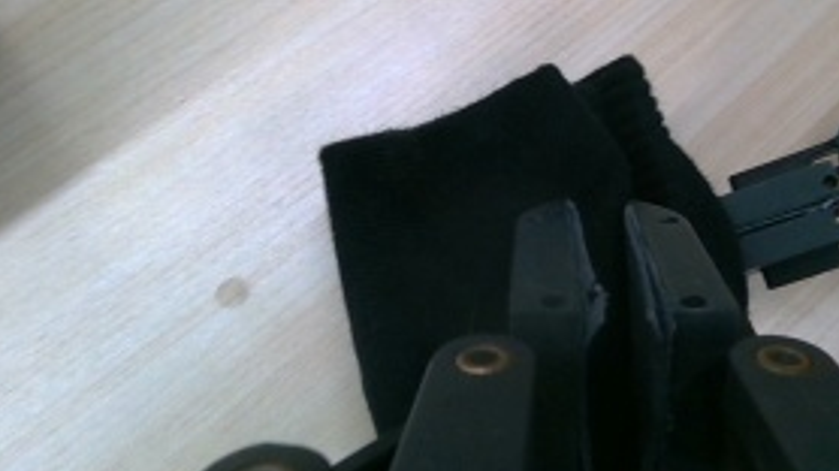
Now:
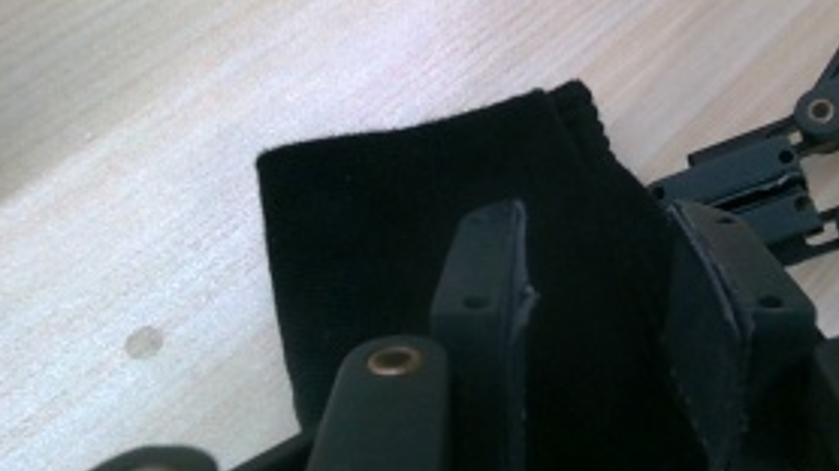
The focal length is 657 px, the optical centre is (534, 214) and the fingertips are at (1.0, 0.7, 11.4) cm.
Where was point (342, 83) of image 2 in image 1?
[411, 54]
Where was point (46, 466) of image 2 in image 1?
[148, 402]
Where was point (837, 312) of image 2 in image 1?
out of view
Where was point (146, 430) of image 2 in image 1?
[236, 372]
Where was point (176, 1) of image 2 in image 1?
out of view
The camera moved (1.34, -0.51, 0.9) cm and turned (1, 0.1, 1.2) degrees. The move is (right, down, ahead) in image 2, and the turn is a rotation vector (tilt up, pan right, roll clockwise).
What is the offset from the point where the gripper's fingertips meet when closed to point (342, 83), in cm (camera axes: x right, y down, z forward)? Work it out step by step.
Match in image 1: (411, 54)
Lens distortion: small
Corrected for the turn = (411, 54) rotated by (-1, -0.1, -1.2) degrees = (407, 69)
Parallax in x = 407 - 342 = 65 px
Pixels from centre = 407 - 534 = -127 px
Depth = (focal length * move right - pixels from centre * move ahead) / parallax = (657 * 1.34 - (-127) * 0.9) / 65 = (880.38 - (-114.3)) / 65 = 994.68 / 65 = 15.3 cm
Right of the camera = (x - centre x) * depth / focal length = (342 - 534) * 15.3 / 657 = -4.5 cm
Down from the camera = (y - centre y) * depth / focal length = (83 - 214) * 15.3 / 657 = -3.1 cm
Offset = (right, down, depth) - fingertips = (-4.5, -3.1, 15.3) - (1.0, 0.7, 11.4) = (-5.5, -3.8, 3.9) cm
Would closing now pinch that exact spot? no
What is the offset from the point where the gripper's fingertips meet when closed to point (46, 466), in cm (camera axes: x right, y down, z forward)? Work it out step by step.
Match in image 1: (148, 402)
Lens distortion: small
Corrected for the turn = (148, 402) rotated by (-1, -0.1, -1.2) degrees = (149, 423)
Parallax in x = 149 - 46 = 103 px
Pixels from centre = 149 - 534 = -385 px
Depth = (focal length * move right - pixels from centre * move ahead) / parallax = (657 * 1.34 - (-385) * 0.9) / 103 = (880.38 - (-346.5)) / 103 = 1226.88 / 103 = 11.9 cm
Right of the camera = (x - centre x) * depth / focal length = (46 - 534) * 11.9 / 657 = -8.8 cm
Down from the camera = (y - centre y) * depth / focal length = (466 - 214) * 11.9 / 657 = 4.6 cm
Offset = (right, down, depth) - fingertips = (-8.8, 4.6, 11.9) - (1.0, 0.7, 11.4) = (-9.8, 3.9, 0.5) cm
Would closing now pinch that exact spot? no
